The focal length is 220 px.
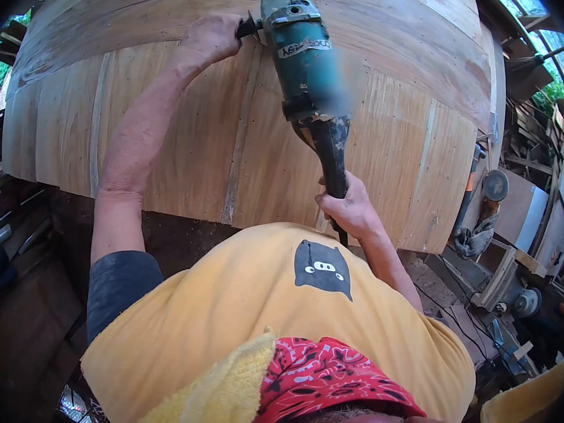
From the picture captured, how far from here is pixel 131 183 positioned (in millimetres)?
239

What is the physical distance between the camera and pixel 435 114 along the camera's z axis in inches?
15.63

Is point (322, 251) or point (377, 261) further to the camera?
point (377, 261)

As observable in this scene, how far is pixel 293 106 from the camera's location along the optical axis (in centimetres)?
30.3

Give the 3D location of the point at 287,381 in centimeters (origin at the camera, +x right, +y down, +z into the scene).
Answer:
(0.4, 10.3, 10.1)

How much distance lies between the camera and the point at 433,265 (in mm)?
1051

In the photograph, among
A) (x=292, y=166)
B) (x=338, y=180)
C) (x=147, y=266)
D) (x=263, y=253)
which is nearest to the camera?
(x=147, y=266)

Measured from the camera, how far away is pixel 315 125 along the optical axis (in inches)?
11.71

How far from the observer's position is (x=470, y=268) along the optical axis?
2.650 feet

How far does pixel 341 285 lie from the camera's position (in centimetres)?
22.8

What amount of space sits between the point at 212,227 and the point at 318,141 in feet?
4.148

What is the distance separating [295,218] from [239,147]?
0.194 meters

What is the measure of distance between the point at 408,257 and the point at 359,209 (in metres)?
1.508

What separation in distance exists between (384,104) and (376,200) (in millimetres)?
221

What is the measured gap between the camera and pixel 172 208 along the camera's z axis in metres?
0.465

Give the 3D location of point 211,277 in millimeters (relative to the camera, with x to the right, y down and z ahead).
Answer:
(-76, 72, 218)

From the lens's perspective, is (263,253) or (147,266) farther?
(263,253)

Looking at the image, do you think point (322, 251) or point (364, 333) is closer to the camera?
point (364, 333)

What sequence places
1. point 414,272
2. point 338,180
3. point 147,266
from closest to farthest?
point 147,266
point 338,180
point 414,272

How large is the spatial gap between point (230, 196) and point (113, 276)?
31.8cm

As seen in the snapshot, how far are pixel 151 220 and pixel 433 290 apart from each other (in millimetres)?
2472

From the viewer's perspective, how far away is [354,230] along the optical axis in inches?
13.27

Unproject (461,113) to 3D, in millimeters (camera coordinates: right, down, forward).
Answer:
(486, -265, 390)
